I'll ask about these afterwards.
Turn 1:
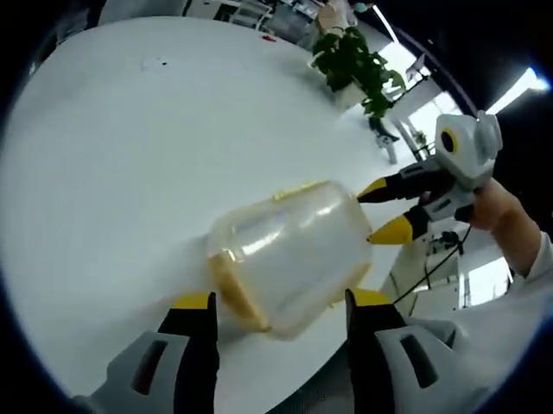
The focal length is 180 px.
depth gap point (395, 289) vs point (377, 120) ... 104.8cm
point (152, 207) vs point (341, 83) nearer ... Point (152, 207)
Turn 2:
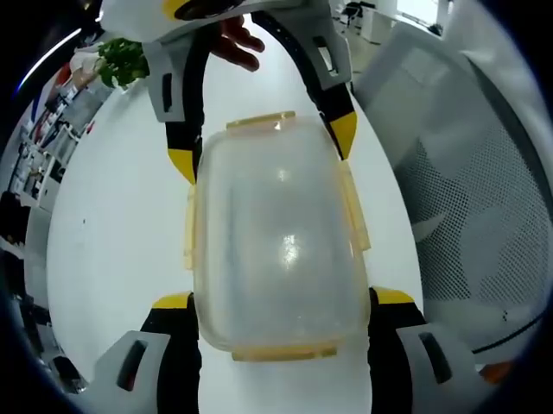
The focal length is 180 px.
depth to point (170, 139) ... 10.9cm
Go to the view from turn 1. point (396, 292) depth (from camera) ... 171.7cm
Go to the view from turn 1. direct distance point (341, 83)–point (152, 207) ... 64.4cm
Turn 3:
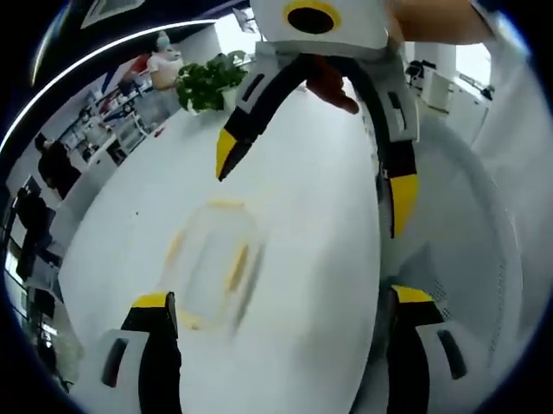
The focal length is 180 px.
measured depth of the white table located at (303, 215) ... 31.7cm
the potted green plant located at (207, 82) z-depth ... 53.5cm
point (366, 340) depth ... 17.4cm
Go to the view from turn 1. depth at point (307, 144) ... 34.8cm
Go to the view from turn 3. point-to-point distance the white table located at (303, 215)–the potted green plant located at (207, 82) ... 62.3cm
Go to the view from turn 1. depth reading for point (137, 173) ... 15.5cm
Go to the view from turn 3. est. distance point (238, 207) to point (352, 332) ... 29.6cm
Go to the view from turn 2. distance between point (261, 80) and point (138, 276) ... 39.9cm
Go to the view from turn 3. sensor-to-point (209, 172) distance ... 45.1cm
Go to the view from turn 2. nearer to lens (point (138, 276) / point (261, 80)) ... Point (138, 276)
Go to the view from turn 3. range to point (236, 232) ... 31.9cm
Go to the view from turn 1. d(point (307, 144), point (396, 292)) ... 223.3cm
